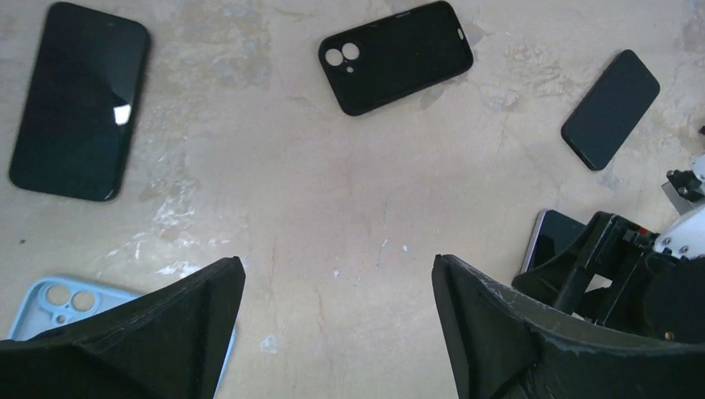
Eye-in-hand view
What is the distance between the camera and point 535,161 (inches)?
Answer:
About 15.4 inches
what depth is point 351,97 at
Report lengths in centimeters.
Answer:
About 33.5 centimeters
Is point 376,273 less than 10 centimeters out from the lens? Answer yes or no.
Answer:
No
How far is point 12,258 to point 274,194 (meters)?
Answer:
About 0.197 meters
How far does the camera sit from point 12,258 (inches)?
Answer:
About 10.4 inches
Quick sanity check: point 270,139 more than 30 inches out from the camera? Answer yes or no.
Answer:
No
